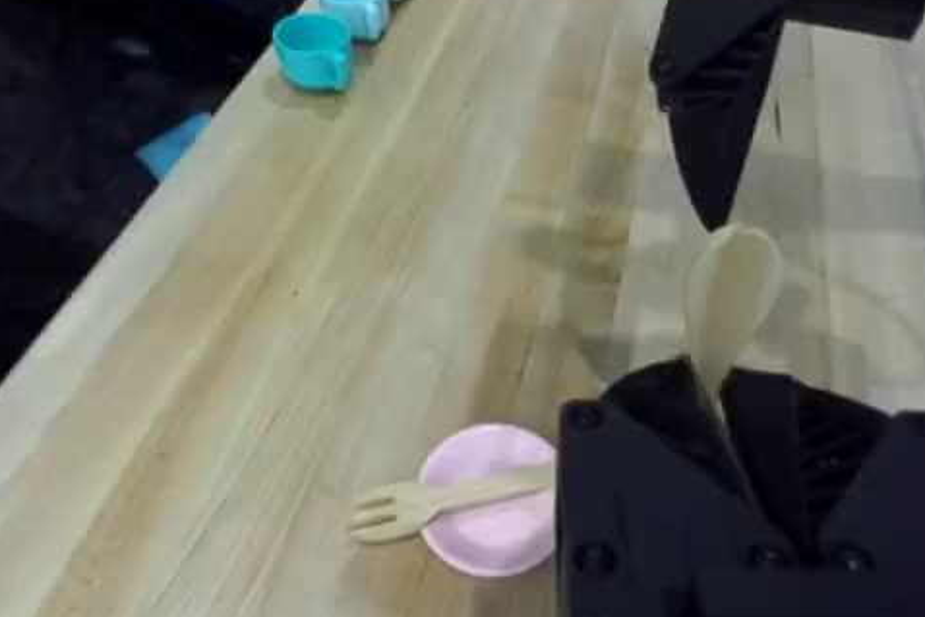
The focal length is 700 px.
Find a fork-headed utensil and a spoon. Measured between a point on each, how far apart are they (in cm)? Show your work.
Fork-headed utensil: at (447, 496), depth ≈ 34.2 cm
Spoon: at (726, 306), depth ≈ 19.7 cm
Difference across the image ≈ 13.1 cm
Depth difference = 34.2 - 19.7 = 14.5 cm
Total distance = sqrt(difference across the image^2 + depth difference^2) = sqrt(13.1^2 + 14.5^2) = 19.5 cm
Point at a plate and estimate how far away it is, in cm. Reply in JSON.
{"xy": [494, 527], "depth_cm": 34.8}
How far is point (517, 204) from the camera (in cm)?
49.2
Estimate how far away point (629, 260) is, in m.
0.470
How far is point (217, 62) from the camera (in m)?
1.924
